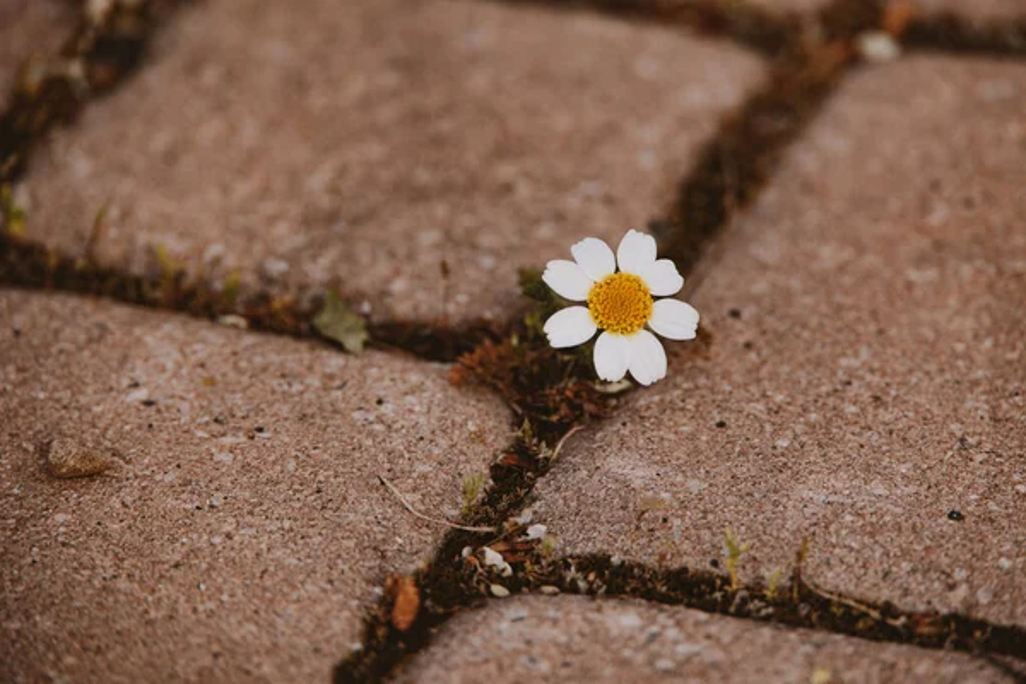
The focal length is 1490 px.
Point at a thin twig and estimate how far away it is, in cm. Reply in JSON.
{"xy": [428, 517], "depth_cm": 21.1}
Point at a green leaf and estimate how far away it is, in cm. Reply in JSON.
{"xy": [341, 324], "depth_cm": 23.7}
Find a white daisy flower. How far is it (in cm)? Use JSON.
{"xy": [619, 306], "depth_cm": 22.2}
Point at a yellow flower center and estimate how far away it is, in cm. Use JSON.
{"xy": [619, 303], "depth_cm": 22.2}
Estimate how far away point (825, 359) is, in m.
0.232
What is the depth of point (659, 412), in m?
0.225
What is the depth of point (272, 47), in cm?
28.6
